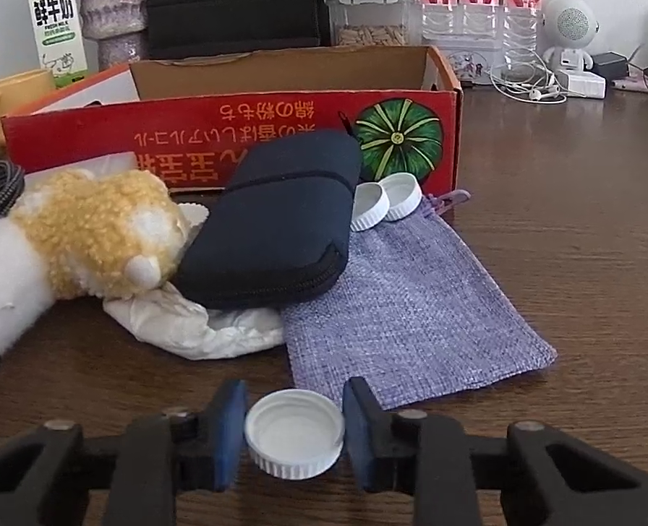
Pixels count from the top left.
Operator: Next, the distance between point (278, 29) and point (623, 108).
A: 471 mm
B: 801 mm
C: 163 mm
D: 277 mm
Robot: A
Operator: Which of point (415, 309) and point (623, 108) is at the greater distance from the camera?
A: point (415, 309)
B: point (623, 108)
Robot: B
Operator: Which of these is closer to the viewer: point (539, 298) or point (278, 29)?
A: point (539, 298)
B: point (278, 29)
Robot: A
Operator: Report the point-to-point distance between point (48, 201) and point (415, 309).
A: 172 mm
B: 548 mm
C: 307 mm
Robot: A
Operator: Please report the distance between the lens and point (600, 308).
A: 48 mm
B: 136 mm
C: 81 mm
D: 229 mm
Robot: D
Operator: What's the range from the camera to point (337, 300)?
A: 690 mm
B: 224 mm
C: 474 mm
D: 326 mm
Robot: B
Operator: Would point (48, 201) be more than 300 mm from the camera in this shot?
A: No
B: Yes
Robot: A
